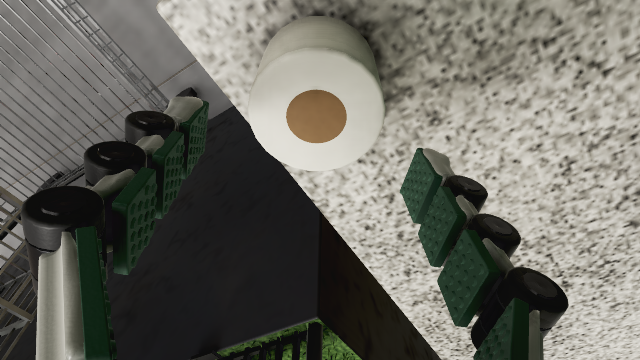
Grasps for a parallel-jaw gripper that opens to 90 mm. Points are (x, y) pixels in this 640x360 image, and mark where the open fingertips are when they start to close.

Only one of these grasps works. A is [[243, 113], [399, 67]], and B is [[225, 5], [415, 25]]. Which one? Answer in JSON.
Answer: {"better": "A", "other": "slips"}

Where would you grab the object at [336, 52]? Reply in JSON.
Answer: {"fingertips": [[237, 83], [398, 92]]}

